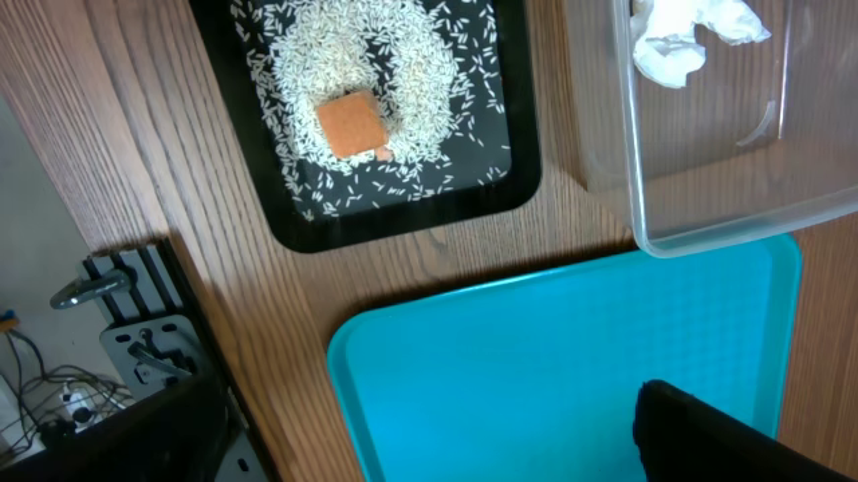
State the up/down offset of the orange cube from the gripper's pointing line in the gripper's frame.
20 mm up
Which way must you shift to be aligned with the orange cube: left or right?
left
Distance from the jaw tips to the teal tray near (489, 374) along the approach axis?
232 mm
sideways offset the teal tray near (489, 374) vs gripper
54 mm to the right
Determine how far the end effector tips are from the black tray near (329, 233).
245 mm
